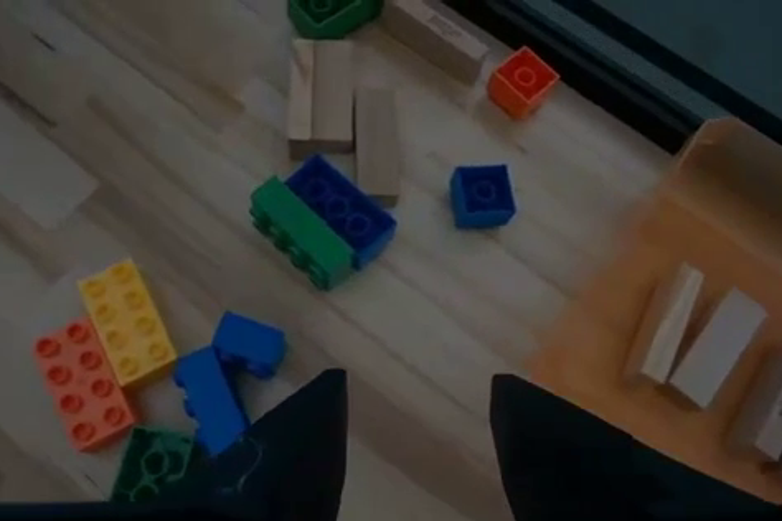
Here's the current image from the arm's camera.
Operator: A person stands opposite the camera, facing it. Is 'reach left from the yellow brick at (x=126, y=319)' the right advice for getting the green brick at (x=287, y=221)?
Robot: yes
Operator: If the camera image is displayed rotated a half-turn, which side, left or right, would the long wooden block at (x=738, y=315) be on relative to the small blue block at (x=480, y=187)?
Robot: left
Operator: Sliding the green brick at (x=287, y=221) straight sideways in the image until it meets the small blue block at (x=480, y=187), which direction would it travel: right or left?
Robot: right
Operator: Would turning the camera right swing it away from or toward the long wooden block at (x=738, y=315)?
Robot: toward
Operator: In a NumPy image array indexed as img[row, col] with row 0 at the top, is the row index of the long wooden block at (x=738, y=315) larger than that of the small blue block at (x=480, y=187)?
Robot: yes
